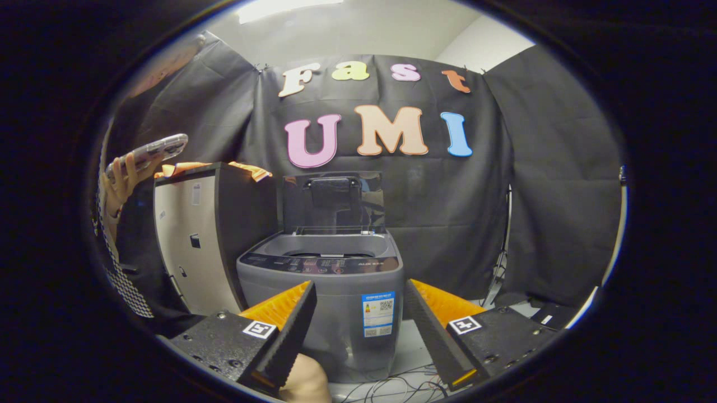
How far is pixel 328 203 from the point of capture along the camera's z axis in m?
0.590

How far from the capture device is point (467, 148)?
76.7 centimetres

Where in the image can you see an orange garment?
(252,169)

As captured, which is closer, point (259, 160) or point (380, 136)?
point (380, 136)

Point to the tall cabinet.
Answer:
(196, 240)

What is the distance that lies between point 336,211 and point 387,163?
360 mm

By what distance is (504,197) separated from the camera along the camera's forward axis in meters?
0.785

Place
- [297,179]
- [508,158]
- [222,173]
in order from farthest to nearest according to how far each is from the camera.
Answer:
1. [508,158]
2. [297,179]
3. [222,173]

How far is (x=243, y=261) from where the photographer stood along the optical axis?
333 millimetres

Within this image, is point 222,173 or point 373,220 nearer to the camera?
point 222,173

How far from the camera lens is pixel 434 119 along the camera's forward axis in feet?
2.478

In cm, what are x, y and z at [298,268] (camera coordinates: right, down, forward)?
(-12.6, 13.4, 32.7)

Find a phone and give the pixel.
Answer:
(148, 151)

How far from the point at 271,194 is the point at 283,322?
0.574 metres

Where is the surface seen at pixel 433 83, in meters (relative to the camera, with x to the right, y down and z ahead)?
(0.399, -0.822, 0.745)

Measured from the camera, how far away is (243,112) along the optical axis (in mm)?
724

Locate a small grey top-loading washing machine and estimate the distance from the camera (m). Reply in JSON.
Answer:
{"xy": [325, 296], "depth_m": 0.294}

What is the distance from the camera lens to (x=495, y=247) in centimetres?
82.2

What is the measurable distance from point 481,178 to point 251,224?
98.4 centimetres

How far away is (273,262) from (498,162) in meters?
1.103

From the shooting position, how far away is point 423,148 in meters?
0.767
